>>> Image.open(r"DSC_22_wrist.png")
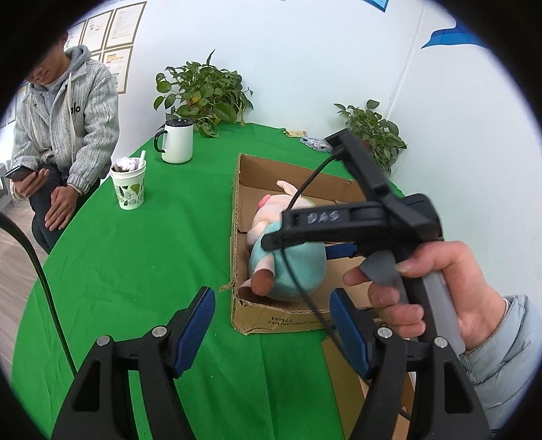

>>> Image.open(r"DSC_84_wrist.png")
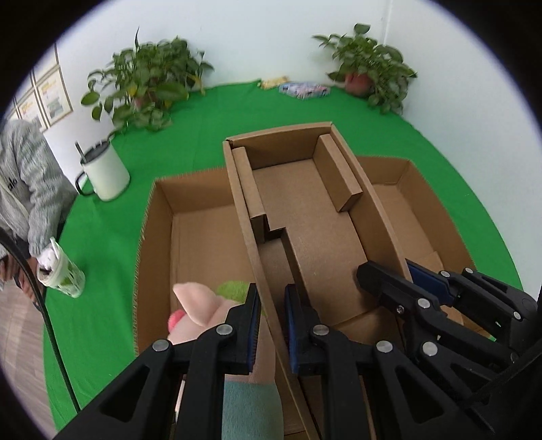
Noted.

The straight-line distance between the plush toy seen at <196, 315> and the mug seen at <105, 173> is thirty-five centimetres.
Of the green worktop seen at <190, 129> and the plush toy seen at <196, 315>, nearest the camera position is the plush toy.
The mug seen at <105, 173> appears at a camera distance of twenty-nine centimetres.
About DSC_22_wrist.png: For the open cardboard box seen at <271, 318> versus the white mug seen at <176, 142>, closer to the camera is the open cardboard box.
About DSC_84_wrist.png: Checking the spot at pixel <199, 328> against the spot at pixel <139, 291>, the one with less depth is the spot at pixel <199, 328>.
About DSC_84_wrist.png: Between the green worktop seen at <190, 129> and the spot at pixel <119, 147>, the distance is twenty-three centimetres.
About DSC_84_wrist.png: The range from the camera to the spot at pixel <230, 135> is forty-five centimetres.
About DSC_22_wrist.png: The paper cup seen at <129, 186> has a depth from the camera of twenty-eight centimetres.
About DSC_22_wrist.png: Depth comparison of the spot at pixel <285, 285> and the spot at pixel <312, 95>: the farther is the spot at pixel <312, 95>.
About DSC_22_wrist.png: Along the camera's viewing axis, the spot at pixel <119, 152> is ninety-six centimetres out.
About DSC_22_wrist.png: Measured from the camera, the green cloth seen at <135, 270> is twenty-three centimetres away.
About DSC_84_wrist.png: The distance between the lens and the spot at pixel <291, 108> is fifty-six centimetres.
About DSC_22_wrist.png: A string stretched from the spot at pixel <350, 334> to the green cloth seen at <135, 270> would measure twenty-six centimetres.
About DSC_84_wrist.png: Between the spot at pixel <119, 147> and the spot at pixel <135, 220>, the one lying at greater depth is the spot at pixel <119, 147>.
